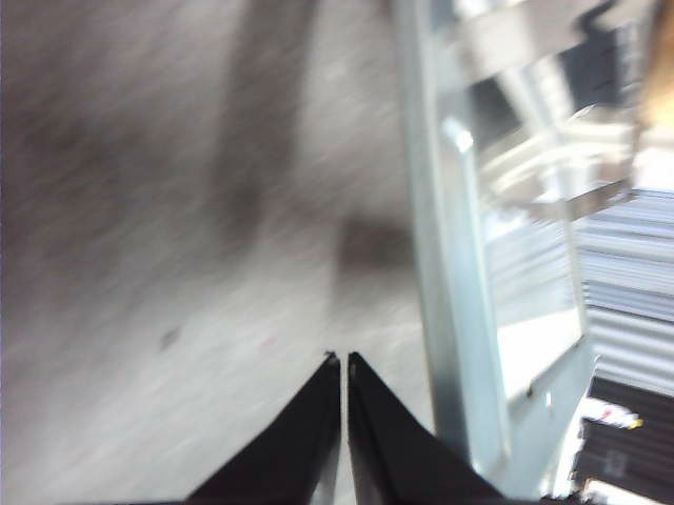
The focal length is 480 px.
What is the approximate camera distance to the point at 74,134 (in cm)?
10.3

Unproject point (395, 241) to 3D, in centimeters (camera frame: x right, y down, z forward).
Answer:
(2.5, -0.6, 24.0)

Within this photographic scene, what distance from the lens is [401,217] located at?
241 millimetres

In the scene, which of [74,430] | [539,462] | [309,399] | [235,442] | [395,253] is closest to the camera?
[309,399]

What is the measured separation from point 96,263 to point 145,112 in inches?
1.50

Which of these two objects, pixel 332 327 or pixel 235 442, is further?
pixel 332 327

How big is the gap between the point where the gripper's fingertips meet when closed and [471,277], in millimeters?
44

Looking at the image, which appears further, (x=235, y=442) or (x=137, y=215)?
(x=235, y=442)

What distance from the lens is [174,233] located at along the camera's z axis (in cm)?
13.0

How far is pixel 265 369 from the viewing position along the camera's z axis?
0.174 metres

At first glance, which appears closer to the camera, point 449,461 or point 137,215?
point 449,461

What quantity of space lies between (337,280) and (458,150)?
7.3 cm

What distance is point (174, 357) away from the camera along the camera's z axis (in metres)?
0.138

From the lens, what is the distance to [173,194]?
0.127m

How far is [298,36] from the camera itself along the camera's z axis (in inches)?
6.06

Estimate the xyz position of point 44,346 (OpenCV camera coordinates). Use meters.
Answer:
(-0.067, 0.021, 0.107)

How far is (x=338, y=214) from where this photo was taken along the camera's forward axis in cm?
19.3

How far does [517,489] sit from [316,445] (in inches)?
4.29

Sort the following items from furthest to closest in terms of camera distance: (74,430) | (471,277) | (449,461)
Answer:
(471,277) → (74,430) → (449,461)

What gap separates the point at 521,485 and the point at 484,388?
0.053m

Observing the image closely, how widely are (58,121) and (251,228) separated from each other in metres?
0.064

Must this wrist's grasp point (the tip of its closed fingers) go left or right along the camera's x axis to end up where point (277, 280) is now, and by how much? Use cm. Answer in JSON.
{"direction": "left", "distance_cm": 2.5}

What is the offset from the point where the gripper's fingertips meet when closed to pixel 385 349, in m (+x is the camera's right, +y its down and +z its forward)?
(0.021, 0.023, 0.134)

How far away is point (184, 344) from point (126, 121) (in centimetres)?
6.4

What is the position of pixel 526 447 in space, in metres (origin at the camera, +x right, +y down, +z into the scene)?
(0.077, 0.083, 0.203)

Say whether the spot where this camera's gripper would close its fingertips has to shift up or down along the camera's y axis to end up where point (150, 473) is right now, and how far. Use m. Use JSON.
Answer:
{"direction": "down", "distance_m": 0.034}

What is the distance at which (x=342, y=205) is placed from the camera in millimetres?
194
